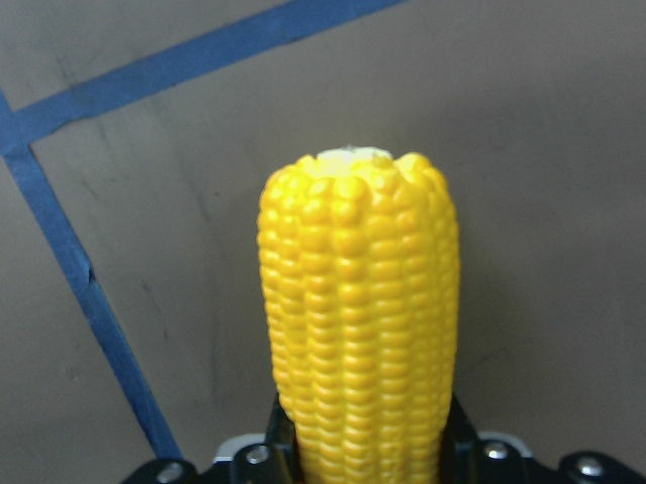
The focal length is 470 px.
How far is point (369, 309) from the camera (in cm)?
9.8
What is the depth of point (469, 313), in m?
0.15
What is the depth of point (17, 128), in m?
0.14
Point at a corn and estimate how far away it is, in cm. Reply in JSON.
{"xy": [357, 226], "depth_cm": 9.2}
